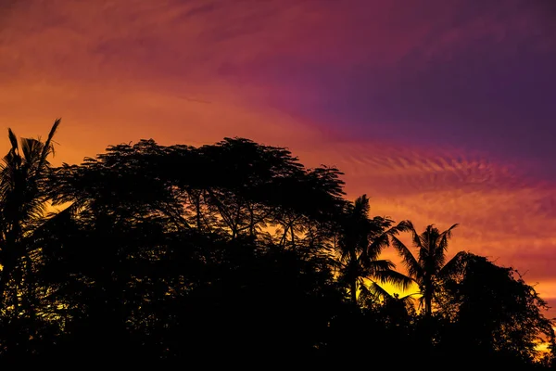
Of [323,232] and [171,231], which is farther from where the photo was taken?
[323,232]

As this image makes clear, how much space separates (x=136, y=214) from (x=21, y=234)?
12.0 metres

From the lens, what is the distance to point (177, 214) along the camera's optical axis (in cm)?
3309

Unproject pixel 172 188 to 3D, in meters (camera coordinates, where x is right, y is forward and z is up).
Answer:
(-6.54, 32.84, -0.20)

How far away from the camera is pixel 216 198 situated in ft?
110

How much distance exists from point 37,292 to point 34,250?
2276 mm

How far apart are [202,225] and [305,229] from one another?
7.50 metres

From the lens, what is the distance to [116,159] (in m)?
31.4

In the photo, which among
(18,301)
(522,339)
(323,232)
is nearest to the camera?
(18,301)

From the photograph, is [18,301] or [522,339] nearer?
[18,301]

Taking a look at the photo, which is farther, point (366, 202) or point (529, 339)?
point (366, 202)

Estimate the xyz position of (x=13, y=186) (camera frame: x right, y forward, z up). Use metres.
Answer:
(-9.93, 19.84, -0.05)

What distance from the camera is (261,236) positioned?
35.1 metres

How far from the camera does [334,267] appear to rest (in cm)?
3197

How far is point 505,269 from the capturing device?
33.2 metres

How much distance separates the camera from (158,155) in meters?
32.0

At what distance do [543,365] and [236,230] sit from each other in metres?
18.5

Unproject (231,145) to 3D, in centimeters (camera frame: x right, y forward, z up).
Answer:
(-288, 3250, 248)

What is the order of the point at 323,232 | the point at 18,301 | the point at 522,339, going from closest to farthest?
the point at 18,301, the point at 522,339, the point at 323,232

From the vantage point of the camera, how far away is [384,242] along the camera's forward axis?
124 feet

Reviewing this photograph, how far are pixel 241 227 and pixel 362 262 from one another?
9.39m

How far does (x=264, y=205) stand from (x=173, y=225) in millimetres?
6015

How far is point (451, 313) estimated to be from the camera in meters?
33.1
